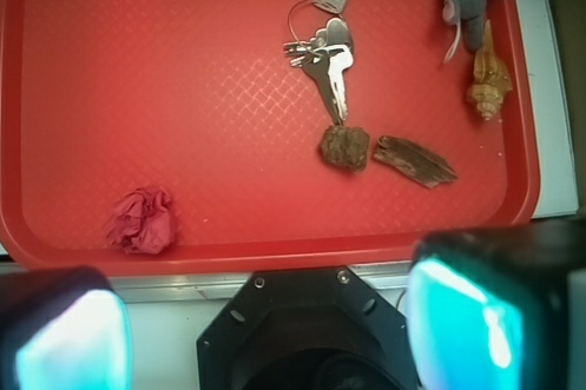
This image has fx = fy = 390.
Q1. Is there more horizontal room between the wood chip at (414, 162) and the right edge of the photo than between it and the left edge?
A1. no

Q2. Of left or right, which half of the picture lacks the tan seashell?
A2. left

